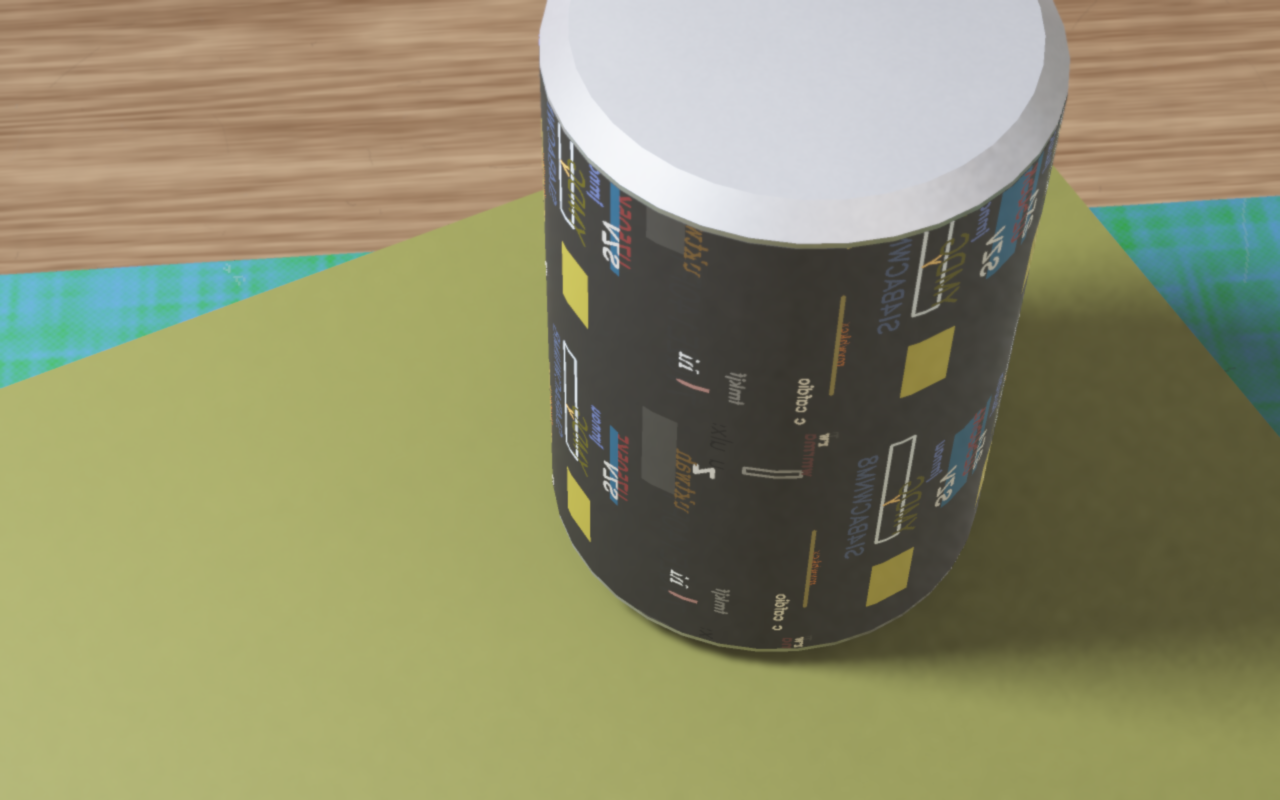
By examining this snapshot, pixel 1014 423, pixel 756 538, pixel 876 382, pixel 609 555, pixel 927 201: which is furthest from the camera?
pixel 1014 423

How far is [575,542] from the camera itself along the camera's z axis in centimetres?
39.7

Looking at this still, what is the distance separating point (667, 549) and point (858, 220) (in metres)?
0.084

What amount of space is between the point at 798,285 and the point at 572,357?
0.055 m

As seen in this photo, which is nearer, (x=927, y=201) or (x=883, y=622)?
(x=927, y=201)

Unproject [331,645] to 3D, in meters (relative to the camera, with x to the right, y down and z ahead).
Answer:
(-0.051, 0.041, 0.392)

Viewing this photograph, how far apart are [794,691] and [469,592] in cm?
5.8

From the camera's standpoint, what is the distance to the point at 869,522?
361 mm

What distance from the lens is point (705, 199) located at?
12.10 inches

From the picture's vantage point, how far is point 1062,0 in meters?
1.561

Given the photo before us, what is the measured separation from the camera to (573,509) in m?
0.390

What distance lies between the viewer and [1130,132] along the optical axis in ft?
4.882

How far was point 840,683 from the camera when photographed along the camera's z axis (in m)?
0.388

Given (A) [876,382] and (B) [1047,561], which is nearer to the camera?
(A) [876,382]

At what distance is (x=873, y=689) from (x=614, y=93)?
0.398ft

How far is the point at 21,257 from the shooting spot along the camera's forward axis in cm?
141.5

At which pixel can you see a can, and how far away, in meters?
[786,294], 0.314 meters

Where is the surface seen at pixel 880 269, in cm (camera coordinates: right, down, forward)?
(3.2, -1.7, 31.2)
